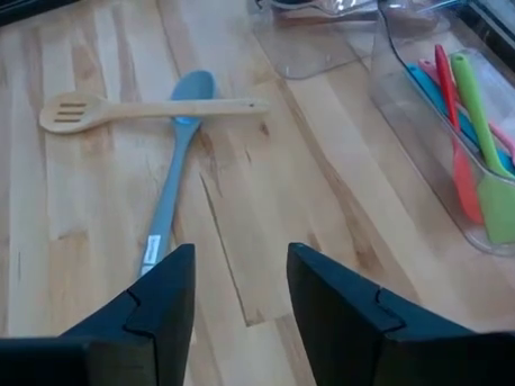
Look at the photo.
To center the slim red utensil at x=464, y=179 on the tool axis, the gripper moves 219 millimeters right and 44 millimeters down.
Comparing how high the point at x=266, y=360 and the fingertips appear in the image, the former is lower.
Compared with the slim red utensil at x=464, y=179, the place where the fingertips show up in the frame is lower.
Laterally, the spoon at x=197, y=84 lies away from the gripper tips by 31 millimeters left.
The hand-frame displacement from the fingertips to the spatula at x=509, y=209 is 248 millimeters right, 64 millimeters down and 197 millimeters forward.
